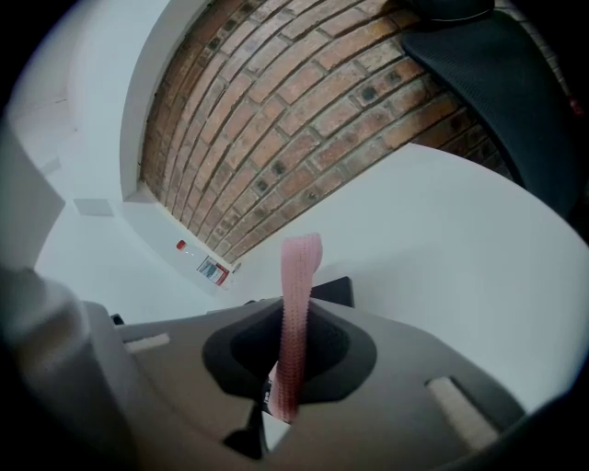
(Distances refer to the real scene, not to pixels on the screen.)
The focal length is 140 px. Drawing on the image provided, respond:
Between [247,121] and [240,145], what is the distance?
0.07 meters

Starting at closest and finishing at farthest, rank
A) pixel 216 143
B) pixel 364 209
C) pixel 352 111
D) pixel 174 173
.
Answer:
pixel 364 209 → pixel 352 111 → pixel 216 143 → pixel 174 173

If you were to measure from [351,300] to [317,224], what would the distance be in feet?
0.69

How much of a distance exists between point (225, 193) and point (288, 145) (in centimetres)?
27.7

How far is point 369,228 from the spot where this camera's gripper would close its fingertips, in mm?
139

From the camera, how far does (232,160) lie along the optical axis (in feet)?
1.21

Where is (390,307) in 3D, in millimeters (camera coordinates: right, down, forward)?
(78, 63, 91)

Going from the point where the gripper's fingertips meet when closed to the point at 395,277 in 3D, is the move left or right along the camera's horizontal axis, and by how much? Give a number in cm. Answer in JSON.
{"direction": "right", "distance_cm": 9.8}

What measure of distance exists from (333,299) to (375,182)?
241 millimetres

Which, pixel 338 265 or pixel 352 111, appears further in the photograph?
pixel 352 111

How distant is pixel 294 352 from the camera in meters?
0.08

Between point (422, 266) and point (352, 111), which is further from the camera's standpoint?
point (352, 111)

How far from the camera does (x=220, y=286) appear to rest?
16.25 inches

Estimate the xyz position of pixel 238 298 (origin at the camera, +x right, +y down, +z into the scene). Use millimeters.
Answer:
(-150, 176, 325)

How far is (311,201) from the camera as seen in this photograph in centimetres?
40.3

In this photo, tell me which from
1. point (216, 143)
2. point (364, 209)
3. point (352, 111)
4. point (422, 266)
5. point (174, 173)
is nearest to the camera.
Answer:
point (422, 266)

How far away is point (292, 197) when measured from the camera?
407mm

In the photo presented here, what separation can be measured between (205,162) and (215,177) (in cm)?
6.2

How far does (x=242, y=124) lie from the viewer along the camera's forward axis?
30.3cm

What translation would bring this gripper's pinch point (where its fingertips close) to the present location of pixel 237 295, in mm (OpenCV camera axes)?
(-153, 125, 236)

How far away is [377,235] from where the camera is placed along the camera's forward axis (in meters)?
0.16

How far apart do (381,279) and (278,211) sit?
1.233 ft

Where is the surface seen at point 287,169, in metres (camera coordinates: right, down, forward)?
(-0.023, -0.169, 0.360)

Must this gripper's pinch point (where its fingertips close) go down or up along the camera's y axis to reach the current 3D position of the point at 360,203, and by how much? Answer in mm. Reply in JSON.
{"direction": "up", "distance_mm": 103}

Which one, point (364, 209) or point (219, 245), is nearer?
point (364, 209)

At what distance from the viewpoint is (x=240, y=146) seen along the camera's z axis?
34.2cm

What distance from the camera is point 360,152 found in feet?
0.96
